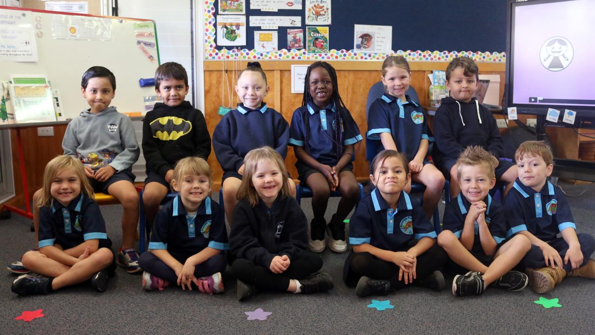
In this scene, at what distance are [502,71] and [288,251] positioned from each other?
9.57 ft

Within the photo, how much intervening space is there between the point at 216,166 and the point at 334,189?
1.53 metres

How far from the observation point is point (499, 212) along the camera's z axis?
2076 millimetres

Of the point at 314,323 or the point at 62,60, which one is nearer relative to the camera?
the point at 314,323

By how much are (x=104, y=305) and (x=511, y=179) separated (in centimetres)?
189

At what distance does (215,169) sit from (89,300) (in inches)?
76.3

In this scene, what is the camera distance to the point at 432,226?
2.06 metres

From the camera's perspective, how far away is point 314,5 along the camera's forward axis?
3.65 meters

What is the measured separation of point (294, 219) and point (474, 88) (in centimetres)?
136

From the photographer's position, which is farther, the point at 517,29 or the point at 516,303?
the point at 517,29

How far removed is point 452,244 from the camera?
1976mm

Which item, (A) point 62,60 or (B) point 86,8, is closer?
(A) point 62,60

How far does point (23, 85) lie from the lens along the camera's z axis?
2.78 meters

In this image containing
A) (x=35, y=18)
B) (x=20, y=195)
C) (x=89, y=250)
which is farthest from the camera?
(x=20, y=195)

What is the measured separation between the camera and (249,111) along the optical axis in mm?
2555

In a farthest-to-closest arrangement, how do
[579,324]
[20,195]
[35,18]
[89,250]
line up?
[20,195], [35,18], [89,250], [579,324]

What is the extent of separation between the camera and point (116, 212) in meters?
3.27

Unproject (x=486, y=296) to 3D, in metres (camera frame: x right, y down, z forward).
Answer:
(0.73, 0.50, 1.91)

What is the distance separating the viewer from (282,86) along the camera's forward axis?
12.2 ft

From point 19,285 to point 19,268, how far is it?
0.86ft

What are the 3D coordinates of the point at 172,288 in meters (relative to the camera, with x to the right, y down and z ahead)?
(-0.51, 0.49, 2.00)

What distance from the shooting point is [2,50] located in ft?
9.06

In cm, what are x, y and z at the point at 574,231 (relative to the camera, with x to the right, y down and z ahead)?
(117, 27, 209)
